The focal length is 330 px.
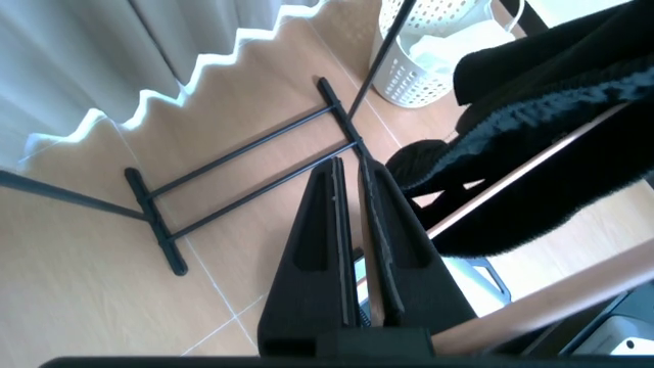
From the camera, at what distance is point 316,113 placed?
4.435 ft

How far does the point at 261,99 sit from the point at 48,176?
0.82 meters

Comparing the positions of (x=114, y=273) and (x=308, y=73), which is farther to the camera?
(x=308, y=73)

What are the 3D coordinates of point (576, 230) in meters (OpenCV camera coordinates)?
(1.027, 0.189, 1.364)

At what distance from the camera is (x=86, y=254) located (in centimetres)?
114.8

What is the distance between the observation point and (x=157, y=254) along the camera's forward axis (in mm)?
1170

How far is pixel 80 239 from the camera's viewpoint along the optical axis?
115.8 centimetres

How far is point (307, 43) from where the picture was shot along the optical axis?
1.45 m

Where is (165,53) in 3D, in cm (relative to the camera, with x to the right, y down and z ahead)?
(-54.1, -44.0, 111.5)

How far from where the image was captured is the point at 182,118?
1.31m

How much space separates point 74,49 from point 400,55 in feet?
3.19

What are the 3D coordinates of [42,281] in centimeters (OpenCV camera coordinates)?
(-95.7, 32.8, 111.4)

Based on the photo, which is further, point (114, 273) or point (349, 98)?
point (349, 98)

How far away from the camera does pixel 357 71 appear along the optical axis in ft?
4.71

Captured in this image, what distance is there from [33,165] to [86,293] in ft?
1.70

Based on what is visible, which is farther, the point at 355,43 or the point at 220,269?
the point at 355,43

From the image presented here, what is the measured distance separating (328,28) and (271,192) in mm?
786

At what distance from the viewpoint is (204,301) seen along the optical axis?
1.14 metres

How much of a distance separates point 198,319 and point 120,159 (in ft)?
2.15

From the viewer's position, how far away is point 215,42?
123.5 centimetres

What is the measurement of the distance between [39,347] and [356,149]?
1.26 metres
